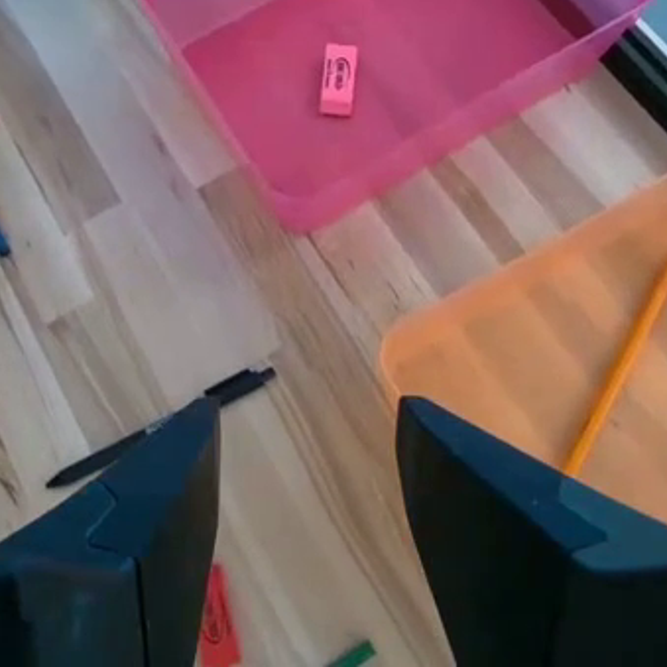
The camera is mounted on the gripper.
<question>Could you work out the full three-part move from my fingertips to the pink bin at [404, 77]?</question>
<answer>Right by 0.088 m, up by 0.055 m, forward by 0.361 m</answer>
<question>quick check: the orange pencil left or right of the tool tip</question>
<answer>Right</answer>
<question>In this wrist-cam shot, is the pink eraser right of the fingers?</question>
<answer>Yep</answer>
